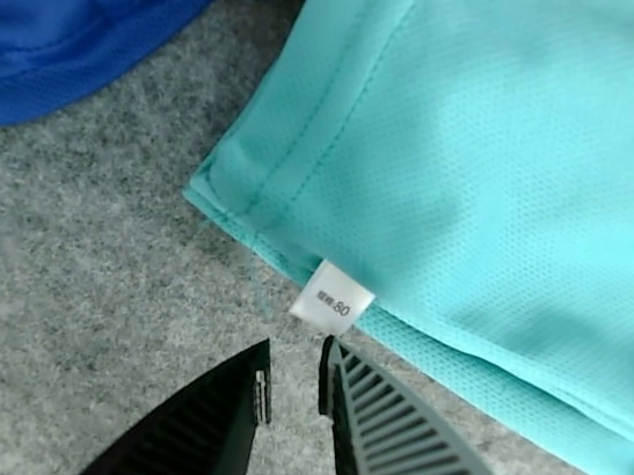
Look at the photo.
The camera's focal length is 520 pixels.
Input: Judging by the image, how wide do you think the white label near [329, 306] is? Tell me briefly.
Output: Looks like 1.5 centimeters.
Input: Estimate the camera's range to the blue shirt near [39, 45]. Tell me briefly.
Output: 11.6 centimeters from the camera.
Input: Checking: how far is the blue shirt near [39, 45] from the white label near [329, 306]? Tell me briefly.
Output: roughly 8.8 centimeters
